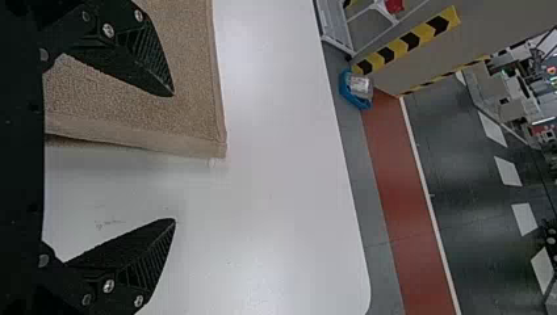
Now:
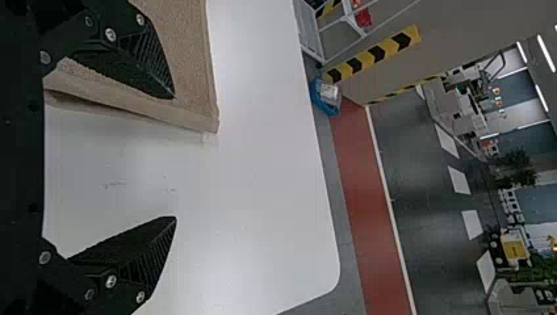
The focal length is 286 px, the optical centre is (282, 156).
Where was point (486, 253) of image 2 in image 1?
[542, 251]
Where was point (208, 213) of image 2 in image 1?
[216, 247]
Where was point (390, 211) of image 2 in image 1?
[430, 209]
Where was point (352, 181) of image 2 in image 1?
[387, 177]
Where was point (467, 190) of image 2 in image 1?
[517, 182]
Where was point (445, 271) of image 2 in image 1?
[494, 270]
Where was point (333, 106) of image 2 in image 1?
[364, 100]
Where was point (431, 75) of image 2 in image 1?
[473, 60]
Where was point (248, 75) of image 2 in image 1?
[262, 86]
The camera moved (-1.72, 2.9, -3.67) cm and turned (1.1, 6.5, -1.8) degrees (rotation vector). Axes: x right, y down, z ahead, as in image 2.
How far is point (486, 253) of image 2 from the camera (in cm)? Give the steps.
Match in image 1: (542, 251)
Lens distortion: small
With the camera's turn undone = (542, 251) rotated by (-1.1, -6.5, 1.8) degrees = (487, 255)
Parallax in y = 255 - 253 = 2 px, too small to triangulate
Estimated depth ≈ 650.8 cm
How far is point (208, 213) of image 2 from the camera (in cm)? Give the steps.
Match in image 1: (216, 247)
Lens distortion: small
With the camera's turn undone = (216, 247) rotated by (-1.1, -6.5, 1.8) degrees = (177, 254)
Parallax in y = 254 - 213 = 41 px
Pixels from centre = 254 - 156 = 98 px
Depth = (focal length × move down - pixels from centre × move ahead) / parallax = (286 × 2.9 - 98 × (-3.67)) / 41 = (829.4 - (-359.66)) / 41 = 1189.06 / 41 = 29.0 cm
